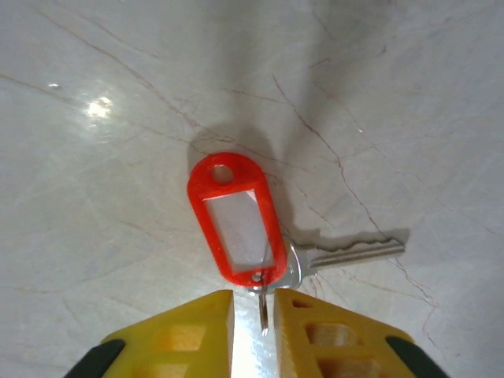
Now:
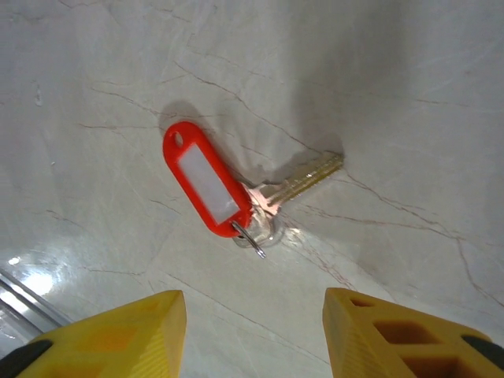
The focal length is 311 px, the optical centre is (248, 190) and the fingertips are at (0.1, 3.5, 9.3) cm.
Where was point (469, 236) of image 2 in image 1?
[442, 306]
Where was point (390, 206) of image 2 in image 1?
[409, 283]
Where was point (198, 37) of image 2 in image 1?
[333, 68]
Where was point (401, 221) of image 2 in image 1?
[409, 292]
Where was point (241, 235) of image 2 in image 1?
[259, 287]
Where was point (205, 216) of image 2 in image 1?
[222, 262]
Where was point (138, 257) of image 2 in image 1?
[54, 275]
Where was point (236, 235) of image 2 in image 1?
[252, 286]
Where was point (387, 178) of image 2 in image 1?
[422, 266]
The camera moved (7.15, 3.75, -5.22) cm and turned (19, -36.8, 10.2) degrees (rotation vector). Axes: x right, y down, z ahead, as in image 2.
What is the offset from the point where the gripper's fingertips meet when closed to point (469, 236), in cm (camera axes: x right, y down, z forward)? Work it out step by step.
In image 1: (442, 306)
Lens distortion: small
With the camera's turn undone = (442, 306) rotated by (-19, 36.8, -10.2) degrees = (1543, 685)
Disparity in x = 1543 - 469 = 1074 px
Pixels from centre = 1543 - 248 = 1295 px
Depth = (focal length * move right - pixels from centre * move ahead) / disparity = (311 * 7.15 - 1295 * (-5.22)) / 1074 = (2223.65 - (-6759.9)) / 1074 = 8983.55 / 1074 = 8.4 cm
Right of the camera = (x - centre x) * depth / focal length = (469 - 248) * 8.4 / 311 = 6.0 cm
Down from the camera = (y - centre y) * depth / focal length = (236 - 190) * 8.4 / 311 = 1.2 cm
From the fingertips = (right, down, depth) - fingertips = (6.0, 1.2, 8.4) - (0.1, 3.5, 9.3) = (5.9, -2.3, -0.9) cm
Between the fingers? no
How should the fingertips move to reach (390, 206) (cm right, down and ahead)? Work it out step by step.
In image 1: (409, 283)
Lens distortion: small
With the camera's turn undone = (409, 283) rotated by (-19, 36.8, -10.2) degrees = (1155, 530)
Disparity in x = 1155 - 390 = 765 px
Pixels from centre = 1155 - 248 = 907 px
Depth = (focal length * move right - pixels from centre * move ahead) / disparity = (311 * 7.15 - 907 * (-5.22)) / 765 = (2223.65 - (-4734.54)) / 765 = 6958.19 / 765 = 9.1 cm
Right of the camera = (x - centre x) * depth / focal length = (390 - 248) * 9.1 / 311 = 4.2 cm
Down from the camera = (y - centre y) * depth / focal length = (206 - 190) * 9.1 / 311 = 0.5 cm
From the fingertips = (right, down, depth) - fingertips = (4.2, 0.5, 9.1) - (0.1, 3.5, 9.3) = (4.1, -3.0, -0.2) cm
Between the fingers? no
